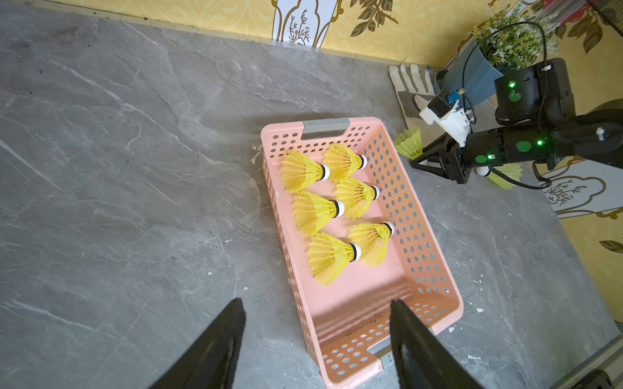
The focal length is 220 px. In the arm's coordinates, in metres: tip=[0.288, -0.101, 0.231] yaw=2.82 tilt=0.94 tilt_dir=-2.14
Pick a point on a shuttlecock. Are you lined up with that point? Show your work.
Shuttlecock: pixel (332, 254)
Spot straight below the gripper: (259, 300)
Gap right in the image ≈ 0.089 m
Gap up in the image ≈ 0.054 m
Image right, in the arm's axes = (cos(yaw), sin(yaw)) = (cos(2.82), sin(2.82)) = (-0.949, 0.316)
Image up, in the arm's axes = (-sin(yaw), cos(yaw)) = (-0.316, -0.949)
Move = gap right · image right + gap up · image up = 0.089 · (-0.949, 0.316) + 0.054 · (-0.316, -0.949) = (-0.102, -0.023) m
New position = tip + move = (0.288, -0.101) + (-0.102, -0.023) = (0.186, -0.124) m
Length of the move = √((-0.102)² + (-0.023)²) = 0.105 m
Lined up (within 0.02 m)? 0.105 ≥ 0.02, so no
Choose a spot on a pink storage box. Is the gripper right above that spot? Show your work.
Pink storage box: pixel (342, 310)
Spot straight below the gripper: (259, 300)
Gap right in the image ≈ 0.121 m
Gap up in the image ≈ -0.012 m
Image right, in the arm's axes = (cos(yaw), sin(yaw)) = (cos(2.82), sin(2.82)) = (-0.949, 0.316)
Image up, in the arm's axes = (-sin(yaw), cos(yaw)) = (-0.316, -0.949)
Move = gap right · image right + gap up · image up = 0.121 · (-0.949, 0.316) + (-0.012) · (-0.316, -0.949) = (-0.111, 0.050) m
New position = tip + move = (0.288, -0.101) + (-0.111, 0.050) = (0.177, -0.051) m
Length of the move = √((-0.111)² + 0.050²) = 0.122 m
Lined up (within 0.02 m)? 0.122 ≥ 0.02, so no
